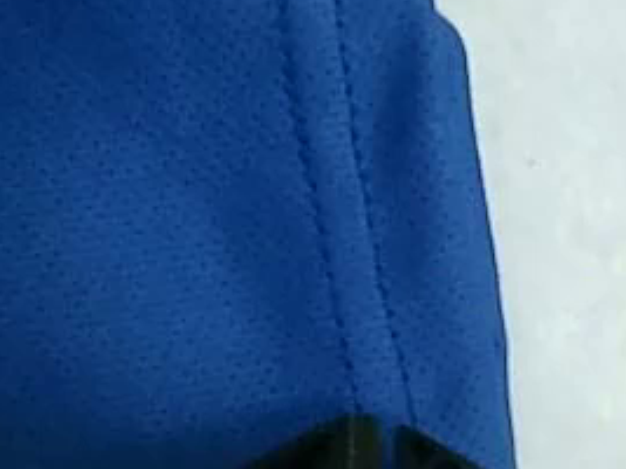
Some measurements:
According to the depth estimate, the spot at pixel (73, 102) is 13.1 cm from the camera.
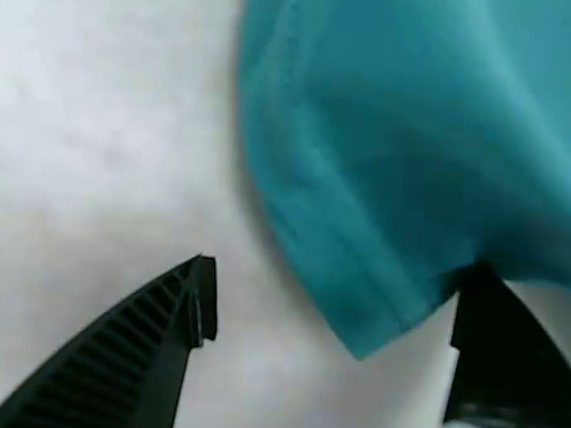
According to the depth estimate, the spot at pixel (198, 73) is 11.4 cm from the camera.
